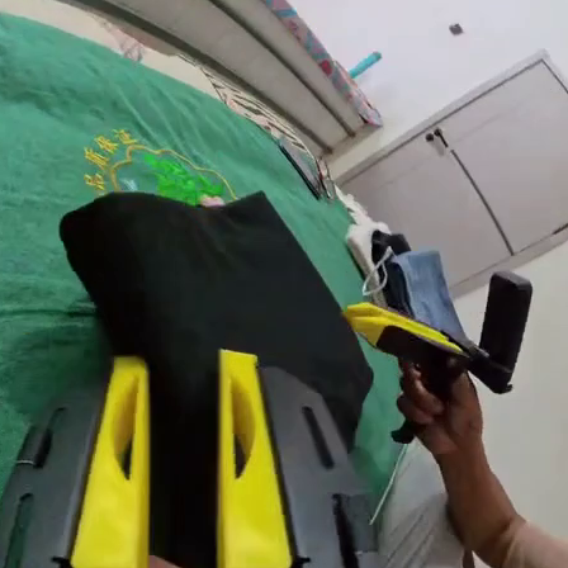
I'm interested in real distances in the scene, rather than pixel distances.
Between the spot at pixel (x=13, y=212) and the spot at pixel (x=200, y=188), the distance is 28.2 centimeters.
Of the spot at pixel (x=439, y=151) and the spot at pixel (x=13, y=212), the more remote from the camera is the spot at pixel (x=439, y=151).
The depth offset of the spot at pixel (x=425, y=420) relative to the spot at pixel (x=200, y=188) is -11.2 centimeters.
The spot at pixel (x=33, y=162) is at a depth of 25.5 centimeters.
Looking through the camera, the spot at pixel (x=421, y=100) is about 250.9 centimeters away.
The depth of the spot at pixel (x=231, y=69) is 159.2 centimeters.
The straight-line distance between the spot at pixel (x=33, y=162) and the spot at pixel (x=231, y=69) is 162.5 centimeters.
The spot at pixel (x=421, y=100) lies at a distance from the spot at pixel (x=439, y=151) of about 40.9 centimeters.
